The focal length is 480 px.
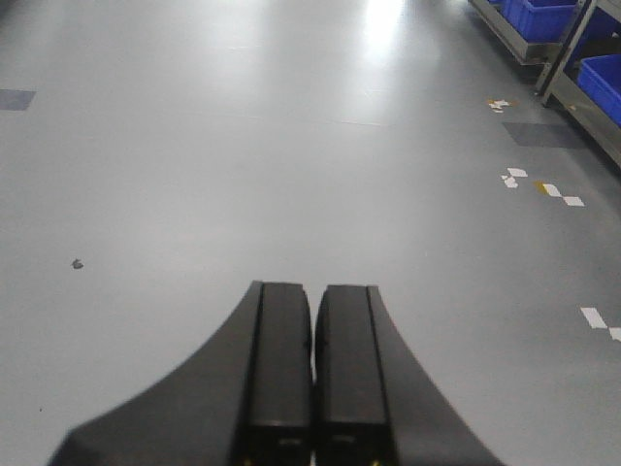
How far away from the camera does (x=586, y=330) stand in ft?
4.336

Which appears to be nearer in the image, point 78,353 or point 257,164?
point 78,353

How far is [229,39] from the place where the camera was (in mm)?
2412

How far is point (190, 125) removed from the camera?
183.5cm

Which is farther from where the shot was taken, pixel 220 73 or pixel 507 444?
pixel 220 73

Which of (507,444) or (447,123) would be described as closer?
(507,444)

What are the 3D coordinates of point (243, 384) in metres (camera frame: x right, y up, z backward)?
(-0.010, -0.033, -0.091)

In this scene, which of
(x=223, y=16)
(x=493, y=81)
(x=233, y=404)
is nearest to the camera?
(x=233, y=404)

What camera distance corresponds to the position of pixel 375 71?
2.319 metres

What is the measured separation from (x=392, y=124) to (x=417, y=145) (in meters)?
0.157

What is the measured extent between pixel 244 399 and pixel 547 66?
2519 mm

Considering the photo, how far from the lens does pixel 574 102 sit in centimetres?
203.3

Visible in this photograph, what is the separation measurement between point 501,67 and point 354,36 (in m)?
0.778

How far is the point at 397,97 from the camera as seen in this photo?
7.064 feet

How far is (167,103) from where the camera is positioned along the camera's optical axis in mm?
1930

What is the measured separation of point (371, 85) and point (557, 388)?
1.477 m

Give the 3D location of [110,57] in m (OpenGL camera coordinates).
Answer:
(-0.841, 0.686, -2.153)

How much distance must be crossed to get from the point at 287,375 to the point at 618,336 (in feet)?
5.037

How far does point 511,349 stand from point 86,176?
136.6 centimetres

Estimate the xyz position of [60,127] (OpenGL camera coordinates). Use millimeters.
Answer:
(-859, 302, -1743)

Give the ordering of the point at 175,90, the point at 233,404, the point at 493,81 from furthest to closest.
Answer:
the point at 493,81 > the point at 175,90 > the point at 233,404

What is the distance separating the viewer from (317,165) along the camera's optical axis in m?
1.732

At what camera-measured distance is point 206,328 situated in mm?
1203
